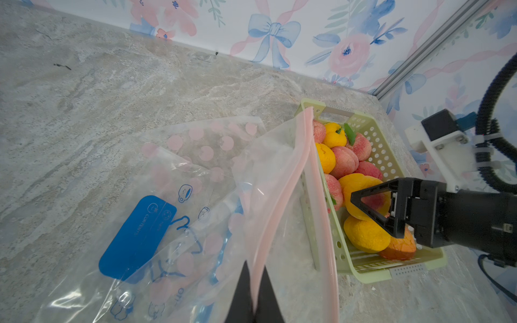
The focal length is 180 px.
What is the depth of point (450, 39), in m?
0.54
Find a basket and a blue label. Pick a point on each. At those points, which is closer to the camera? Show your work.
Basket: pixel (381, 268), depth ~ 25.6 cm
Blue label: pixel (131, 249), depth ~ 21.4 cm
Compare the depths: 21.4 < 25.6
Answer: blue label
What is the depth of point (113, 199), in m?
0.24
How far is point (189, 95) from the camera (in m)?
0.36
